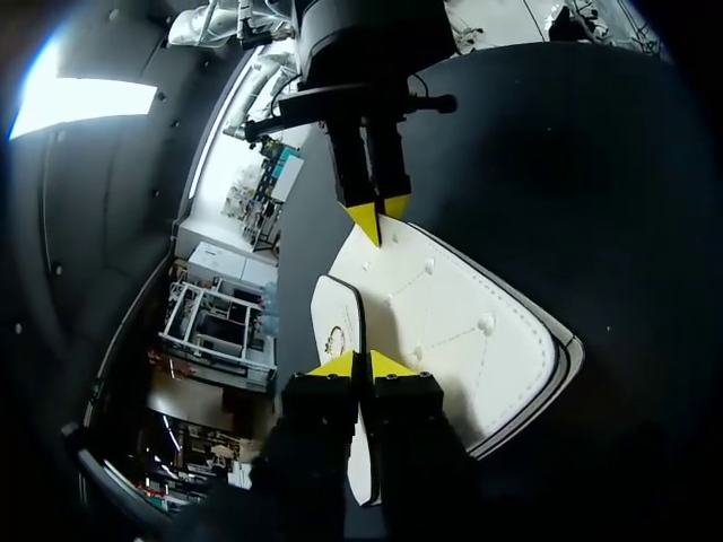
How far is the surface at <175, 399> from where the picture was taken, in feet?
10.5 feet
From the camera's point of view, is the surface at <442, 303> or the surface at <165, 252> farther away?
the surface at <165, 252>
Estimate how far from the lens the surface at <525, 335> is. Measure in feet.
0.2 feet
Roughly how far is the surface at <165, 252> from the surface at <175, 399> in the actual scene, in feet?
10.8 feet
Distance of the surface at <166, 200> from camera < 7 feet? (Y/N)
N
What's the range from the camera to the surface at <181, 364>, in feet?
7.5 feet
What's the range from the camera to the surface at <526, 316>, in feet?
0.2 feet
